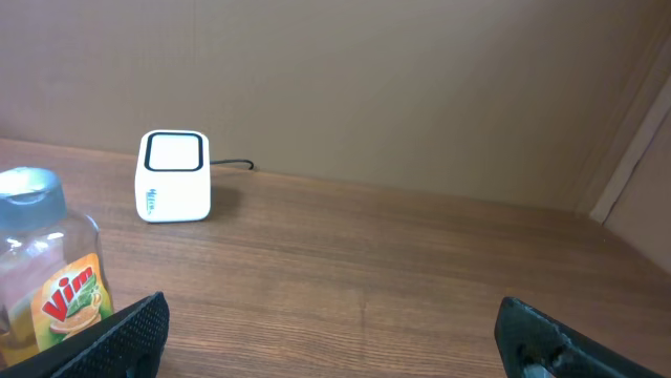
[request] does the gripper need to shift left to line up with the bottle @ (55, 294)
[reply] yes
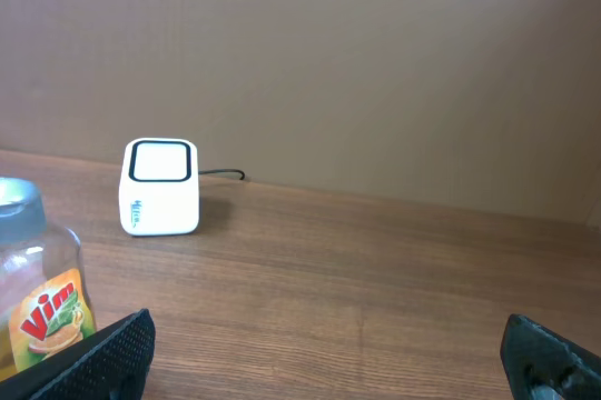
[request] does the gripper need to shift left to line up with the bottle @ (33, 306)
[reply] yes
